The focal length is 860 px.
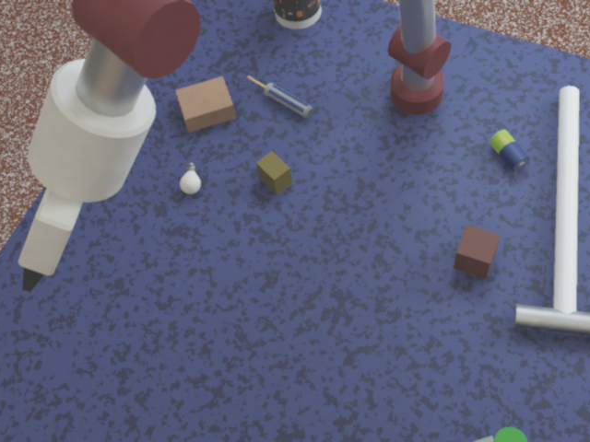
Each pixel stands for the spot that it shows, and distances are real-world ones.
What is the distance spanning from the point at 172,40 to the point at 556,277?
617mm

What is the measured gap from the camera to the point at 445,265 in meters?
1.02

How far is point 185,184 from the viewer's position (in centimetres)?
108.4

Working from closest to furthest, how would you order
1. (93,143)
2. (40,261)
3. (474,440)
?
(93,143) < (40,261) < (474,440)

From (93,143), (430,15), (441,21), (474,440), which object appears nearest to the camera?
(93,143)

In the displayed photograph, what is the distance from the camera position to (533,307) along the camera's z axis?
962 mm

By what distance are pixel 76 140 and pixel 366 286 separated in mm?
521

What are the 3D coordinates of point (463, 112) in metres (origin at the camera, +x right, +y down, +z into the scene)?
(0.223, -0.144, 1.132)

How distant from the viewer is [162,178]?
1.12 meters

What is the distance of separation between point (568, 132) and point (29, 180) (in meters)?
1.43

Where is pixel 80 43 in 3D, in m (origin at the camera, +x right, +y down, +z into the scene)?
(-0.576, -0.477, 2.315)

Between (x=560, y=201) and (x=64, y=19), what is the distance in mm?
1722

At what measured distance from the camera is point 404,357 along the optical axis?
0.97 meters

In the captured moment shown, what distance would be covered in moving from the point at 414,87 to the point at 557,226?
0.26 meters

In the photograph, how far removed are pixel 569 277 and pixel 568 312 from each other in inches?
1.73

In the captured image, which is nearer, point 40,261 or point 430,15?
point 40,261

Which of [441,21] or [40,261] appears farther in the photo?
[441,21]

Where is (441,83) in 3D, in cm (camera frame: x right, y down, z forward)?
(19.1, -18.0, 111.5)

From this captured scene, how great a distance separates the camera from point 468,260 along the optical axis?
987mm

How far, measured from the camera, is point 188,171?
3.603ft

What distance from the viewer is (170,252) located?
106.4cm

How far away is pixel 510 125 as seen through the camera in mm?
1115
